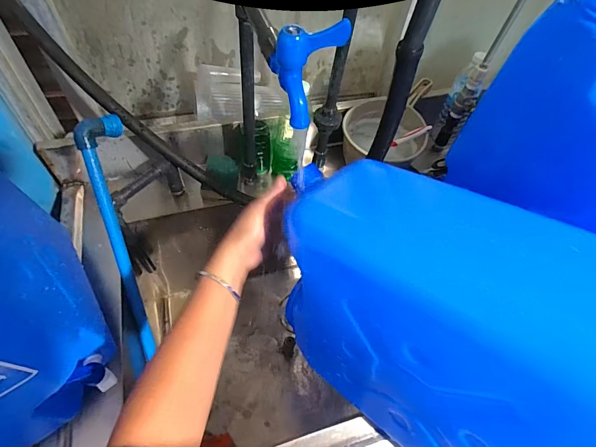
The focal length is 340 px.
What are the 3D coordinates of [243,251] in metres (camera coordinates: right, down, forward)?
(-0.066, 0.033, 0.410)

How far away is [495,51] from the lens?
63.8 cm

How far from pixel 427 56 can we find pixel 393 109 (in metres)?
0.55

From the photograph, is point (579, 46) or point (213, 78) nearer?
point (579, 46)

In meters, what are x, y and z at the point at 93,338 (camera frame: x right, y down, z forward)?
(-0.252, 0.141, 0.421)

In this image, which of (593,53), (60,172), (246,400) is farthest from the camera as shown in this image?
(246,400)

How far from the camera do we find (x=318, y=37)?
1.018 feet

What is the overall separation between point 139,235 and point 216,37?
16.53 inches

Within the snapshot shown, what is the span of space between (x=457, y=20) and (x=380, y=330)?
76.6 cm

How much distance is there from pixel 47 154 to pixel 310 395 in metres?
0.76

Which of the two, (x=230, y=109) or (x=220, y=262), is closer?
(x=220, y=262)

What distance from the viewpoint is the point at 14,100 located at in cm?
59.0

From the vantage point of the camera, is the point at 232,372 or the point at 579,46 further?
the point at 232,372

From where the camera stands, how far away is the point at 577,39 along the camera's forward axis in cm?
38.1

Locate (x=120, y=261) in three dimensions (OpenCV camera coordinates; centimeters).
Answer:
(-29.6, 6.4, 57.2)

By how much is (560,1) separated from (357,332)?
0.46m

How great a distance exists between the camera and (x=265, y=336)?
85.1 centimetres

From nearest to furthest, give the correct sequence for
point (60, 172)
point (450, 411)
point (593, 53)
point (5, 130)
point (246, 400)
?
point (450, 411), point (593, 53), point (5, 130), point (60, 172), point (246, 400)

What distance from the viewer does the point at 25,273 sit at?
1.164ft

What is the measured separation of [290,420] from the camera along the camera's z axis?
805 millimetres

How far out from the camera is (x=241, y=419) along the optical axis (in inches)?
30.93

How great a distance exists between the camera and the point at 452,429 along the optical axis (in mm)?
338

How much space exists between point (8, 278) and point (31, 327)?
0.173 ft
